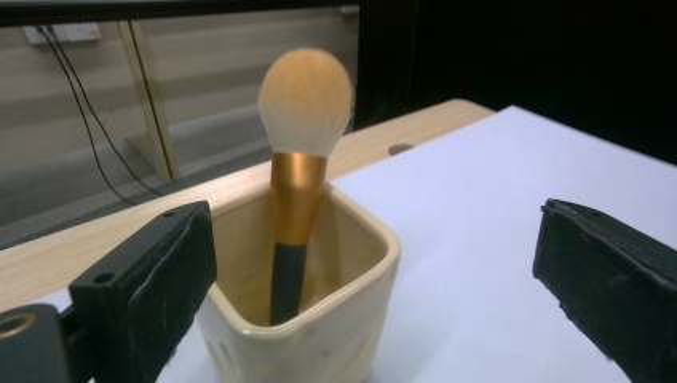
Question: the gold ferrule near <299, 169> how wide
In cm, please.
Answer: 2.3 centimetres

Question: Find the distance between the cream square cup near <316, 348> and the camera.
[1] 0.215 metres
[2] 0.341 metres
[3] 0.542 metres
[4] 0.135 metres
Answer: 4

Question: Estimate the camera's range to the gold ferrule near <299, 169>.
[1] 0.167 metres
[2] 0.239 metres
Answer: 1

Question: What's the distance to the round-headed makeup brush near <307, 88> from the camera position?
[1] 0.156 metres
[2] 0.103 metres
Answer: 1

